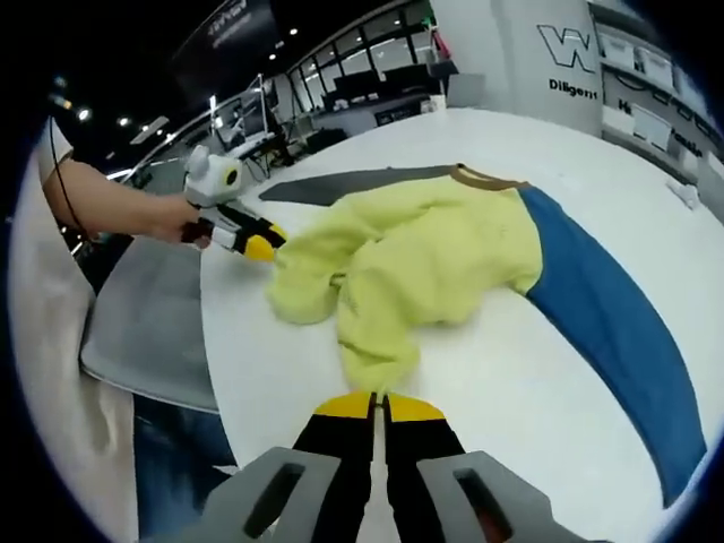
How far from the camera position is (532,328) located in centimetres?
16.5

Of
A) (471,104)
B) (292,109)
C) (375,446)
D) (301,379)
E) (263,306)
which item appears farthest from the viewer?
(292,109)

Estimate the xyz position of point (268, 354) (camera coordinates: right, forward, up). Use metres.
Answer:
(-0.106, 0.216, -0.071)

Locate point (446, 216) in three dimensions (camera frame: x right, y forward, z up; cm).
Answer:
(8.5, 27.0, 8.0)

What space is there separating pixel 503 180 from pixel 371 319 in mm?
300

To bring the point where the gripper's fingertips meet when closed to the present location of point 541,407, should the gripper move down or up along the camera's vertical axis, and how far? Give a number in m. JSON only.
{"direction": "down", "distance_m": 0.033}

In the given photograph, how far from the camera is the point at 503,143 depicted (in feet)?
1.467

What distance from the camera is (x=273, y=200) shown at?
504 mm

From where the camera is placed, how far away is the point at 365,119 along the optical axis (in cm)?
195.7

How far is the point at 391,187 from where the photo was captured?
35.8 cm

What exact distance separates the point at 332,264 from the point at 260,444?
192mm

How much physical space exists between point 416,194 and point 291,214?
0.774ft

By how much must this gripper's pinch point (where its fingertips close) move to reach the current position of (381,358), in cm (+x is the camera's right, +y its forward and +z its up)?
(-0.6, 3.8, 0.2)

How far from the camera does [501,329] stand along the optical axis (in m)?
0.174

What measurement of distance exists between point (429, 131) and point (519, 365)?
698 mm

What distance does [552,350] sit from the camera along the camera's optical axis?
5.78 inches

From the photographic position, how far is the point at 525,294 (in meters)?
0.186

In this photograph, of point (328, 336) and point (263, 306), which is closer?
point (328, 336)

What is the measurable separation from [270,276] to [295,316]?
0.098 m

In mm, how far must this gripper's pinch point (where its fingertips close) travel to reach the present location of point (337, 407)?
48

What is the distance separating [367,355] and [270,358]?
0.351 ft

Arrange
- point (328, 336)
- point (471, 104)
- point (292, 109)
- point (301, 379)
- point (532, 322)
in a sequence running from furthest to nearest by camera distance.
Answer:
point (292, 109), point (471, 104), point (328, 336), point (301, 379), point (532, 322)

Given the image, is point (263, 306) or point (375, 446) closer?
point (375, 446)

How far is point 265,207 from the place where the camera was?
49.2 cm

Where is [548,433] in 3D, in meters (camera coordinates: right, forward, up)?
(0.119, 0.108, -0.104)

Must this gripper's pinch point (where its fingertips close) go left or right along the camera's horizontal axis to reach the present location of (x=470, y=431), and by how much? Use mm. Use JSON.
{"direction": "right", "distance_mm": 53}

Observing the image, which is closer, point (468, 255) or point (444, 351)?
point (444, 351)
